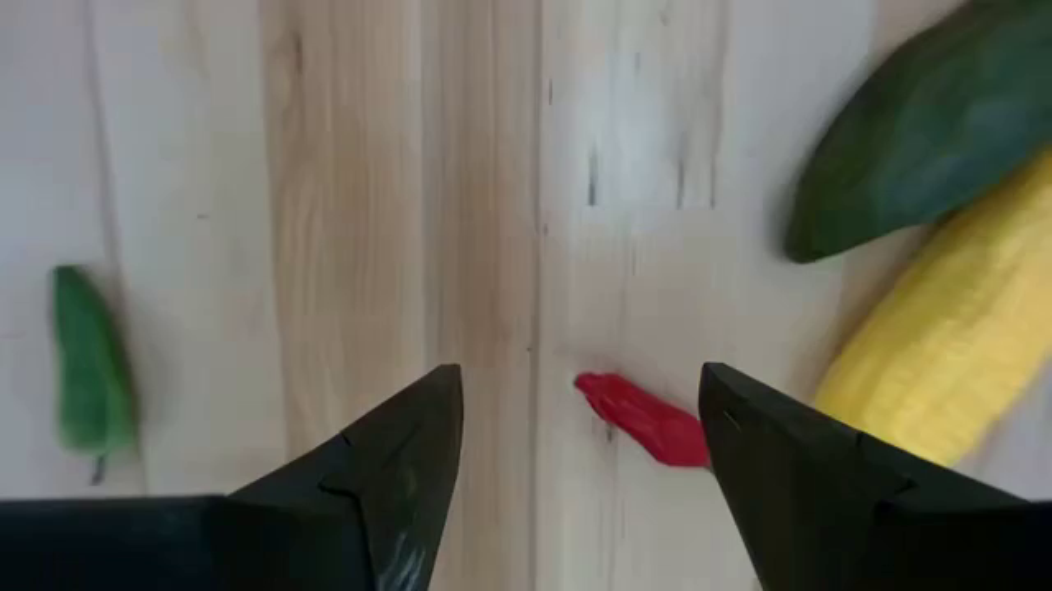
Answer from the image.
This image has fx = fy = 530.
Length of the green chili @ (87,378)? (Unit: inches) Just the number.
2.4

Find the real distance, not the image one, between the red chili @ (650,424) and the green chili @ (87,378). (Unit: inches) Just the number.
6.3

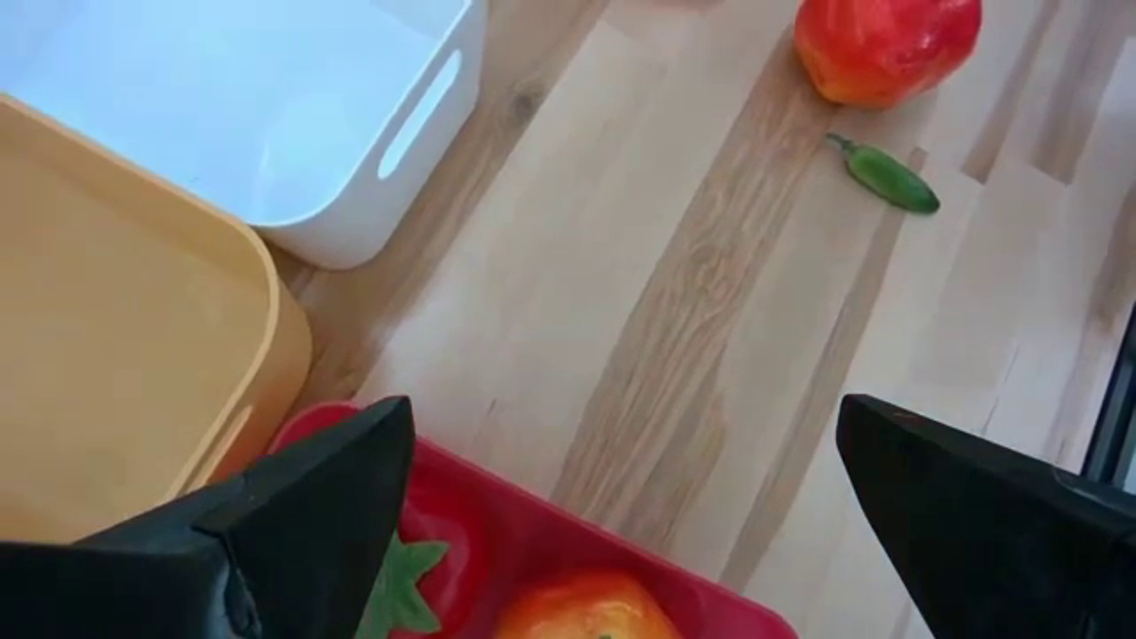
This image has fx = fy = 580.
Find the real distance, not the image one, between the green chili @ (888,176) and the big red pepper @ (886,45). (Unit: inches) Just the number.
2.6

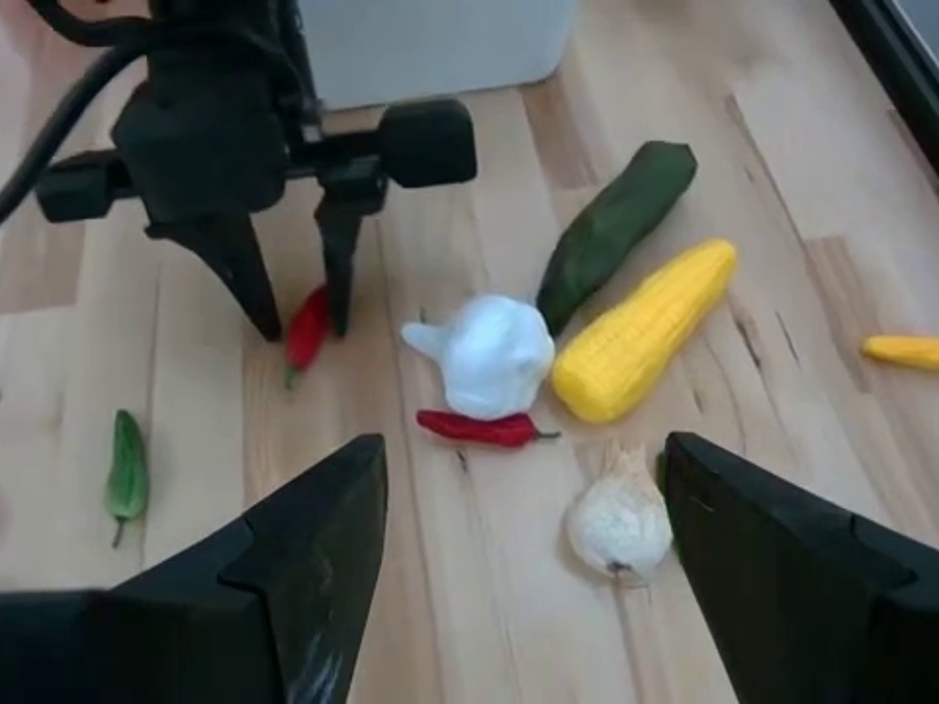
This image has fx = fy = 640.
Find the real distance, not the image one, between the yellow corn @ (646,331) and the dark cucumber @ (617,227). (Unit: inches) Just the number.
2.4

